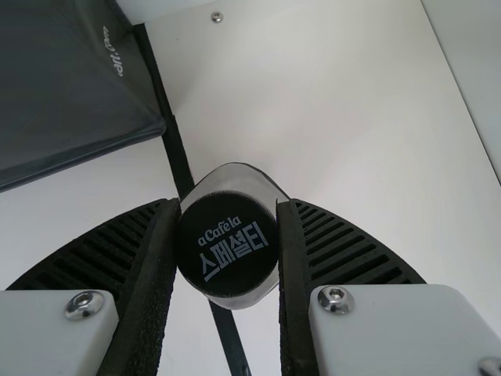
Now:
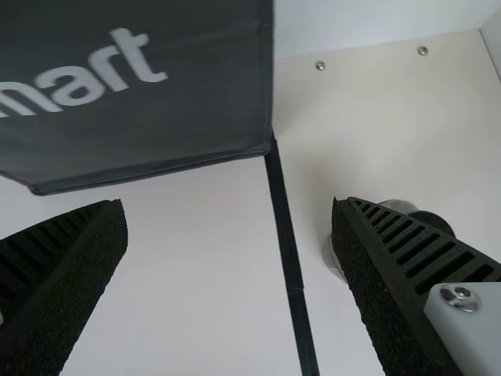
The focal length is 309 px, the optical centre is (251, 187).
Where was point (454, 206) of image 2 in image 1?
[382, 161]
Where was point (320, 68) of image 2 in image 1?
[217, 20]
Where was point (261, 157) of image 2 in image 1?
[159, 136]
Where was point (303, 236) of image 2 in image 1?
hidden
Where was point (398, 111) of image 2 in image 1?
[311, 60]
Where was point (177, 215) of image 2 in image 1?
[71, 221]
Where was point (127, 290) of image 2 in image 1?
hidden
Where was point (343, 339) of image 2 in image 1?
[271, 328]
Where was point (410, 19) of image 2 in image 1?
out of view
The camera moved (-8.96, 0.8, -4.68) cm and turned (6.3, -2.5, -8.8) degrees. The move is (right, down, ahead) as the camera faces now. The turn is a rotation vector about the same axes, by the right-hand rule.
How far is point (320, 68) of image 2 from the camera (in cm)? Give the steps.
In image 1: (217, 20)
Lens distortion: small
Without the rotation = (217, 20) rotated by (-6.3, 2.5, 8.8) degrees = (254, 60)
Disparity in x = 254 - 320 = -66 px
Pixels from centre = 254 - 251 = 3 px
Depth = (focal length * move right - pixels from centre * move ahead) / disparity = (309 * (-8.96) - 3 * (-4.68)) / (-66) = (-2768.64 - (-14.04)) / (-66) = -2754.6 / (-66) = 41.7 cm
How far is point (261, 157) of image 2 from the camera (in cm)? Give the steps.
In image 1: (159, 136)
Lens distortion: small
Without the rotation = (159, 136) rotated by (-6.3, 2.5, 8.8) degrees = (181, 159)
Disparity in x = 181 - 261 = -80 px
Pixels from centre = 181 - 251 = -70 px
Depth = (focal length * move right - pixels from centre * move ahead) / disparity = (309 * (-8.96) - (-70) * (-4.68)) / (-80) = (-2768.64 - 327.6) / (-80) = -3096.24 / (-80) = 38.7 cm
